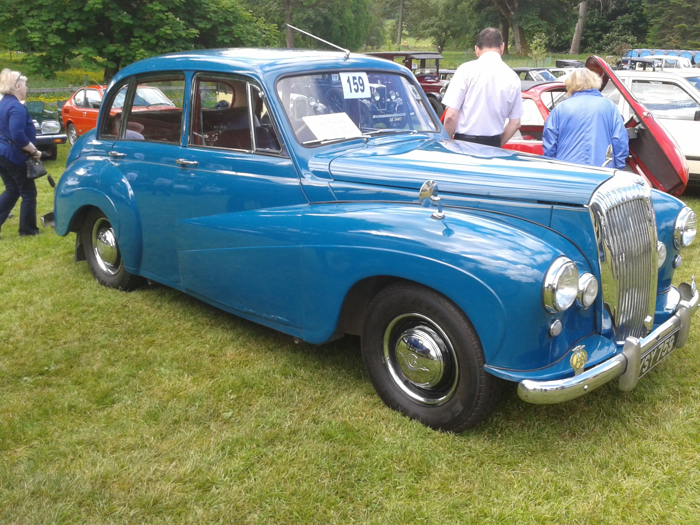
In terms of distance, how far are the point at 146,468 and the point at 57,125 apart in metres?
5.52

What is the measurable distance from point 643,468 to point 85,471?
8.50 feet

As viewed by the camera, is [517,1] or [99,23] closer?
[99,23]

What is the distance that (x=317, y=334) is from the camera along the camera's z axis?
345cm

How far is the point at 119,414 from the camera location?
3.34 m

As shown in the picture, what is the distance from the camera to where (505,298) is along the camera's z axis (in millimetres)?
2605

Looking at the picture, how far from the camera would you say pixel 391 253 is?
9.59 feet

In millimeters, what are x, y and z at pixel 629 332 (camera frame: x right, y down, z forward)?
(1409, 352, 3062)

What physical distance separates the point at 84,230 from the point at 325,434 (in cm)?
339

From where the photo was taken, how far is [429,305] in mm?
2871

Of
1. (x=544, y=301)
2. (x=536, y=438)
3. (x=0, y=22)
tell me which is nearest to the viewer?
(x=544, y=301)

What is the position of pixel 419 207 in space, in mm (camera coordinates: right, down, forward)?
(346, -276, 3037)

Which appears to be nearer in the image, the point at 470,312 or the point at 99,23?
the point at 470,312

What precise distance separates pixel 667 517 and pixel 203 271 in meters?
2.96

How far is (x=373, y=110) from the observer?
13.0 ft

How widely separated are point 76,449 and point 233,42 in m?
22.6

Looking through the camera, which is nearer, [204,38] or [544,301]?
[544,301]

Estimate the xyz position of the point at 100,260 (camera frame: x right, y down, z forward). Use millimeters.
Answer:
(-2195, -18, 5348)

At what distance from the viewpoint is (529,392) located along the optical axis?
102 inches

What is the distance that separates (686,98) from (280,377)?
7.62 metres

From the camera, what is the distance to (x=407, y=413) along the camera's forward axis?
10.5ft

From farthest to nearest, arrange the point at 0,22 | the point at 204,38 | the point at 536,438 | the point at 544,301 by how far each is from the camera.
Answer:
the point at 204,38, the point at 0,22, the point at 536,438, the point at 544,301

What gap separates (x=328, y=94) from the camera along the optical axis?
12.4ft
